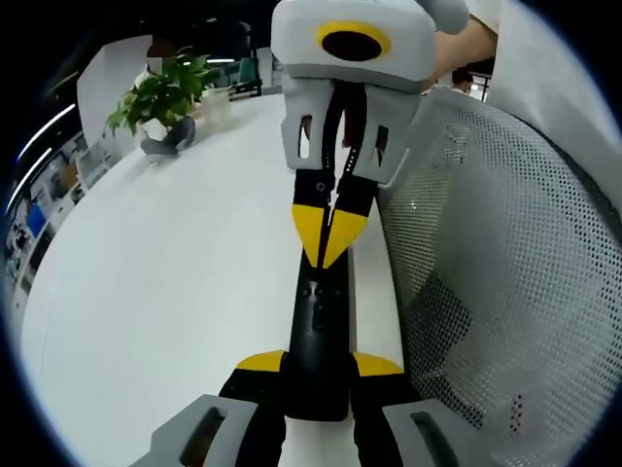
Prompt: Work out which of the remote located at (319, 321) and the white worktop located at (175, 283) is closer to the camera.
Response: the remote

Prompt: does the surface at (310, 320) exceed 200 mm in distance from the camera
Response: no

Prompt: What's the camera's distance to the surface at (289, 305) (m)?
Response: 0.153 m

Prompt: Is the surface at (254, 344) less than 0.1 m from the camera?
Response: no

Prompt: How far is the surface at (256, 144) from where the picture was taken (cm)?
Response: 37.6 cm

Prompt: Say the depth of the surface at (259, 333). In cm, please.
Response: 13.7 cm

